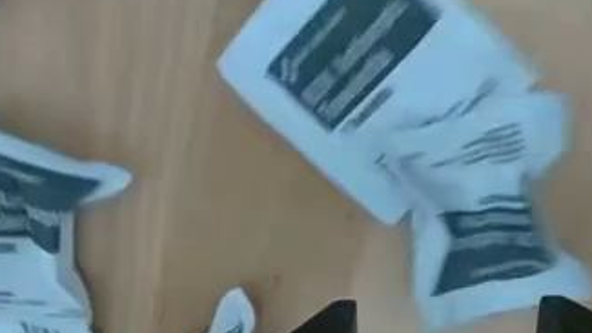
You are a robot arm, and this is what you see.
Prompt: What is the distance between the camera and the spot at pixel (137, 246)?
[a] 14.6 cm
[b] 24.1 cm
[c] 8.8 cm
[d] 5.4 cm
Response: a

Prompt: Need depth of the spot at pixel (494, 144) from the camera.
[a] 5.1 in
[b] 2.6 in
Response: a

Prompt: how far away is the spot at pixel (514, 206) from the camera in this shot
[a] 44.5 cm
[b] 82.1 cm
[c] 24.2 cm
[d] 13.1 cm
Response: d

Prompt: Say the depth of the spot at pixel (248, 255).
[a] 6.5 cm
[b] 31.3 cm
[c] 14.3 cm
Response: c

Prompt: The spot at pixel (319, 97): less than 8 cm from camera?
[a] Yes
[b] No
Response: b

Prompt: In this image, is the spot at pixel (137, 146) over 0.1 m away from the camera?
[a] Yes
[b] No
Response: a

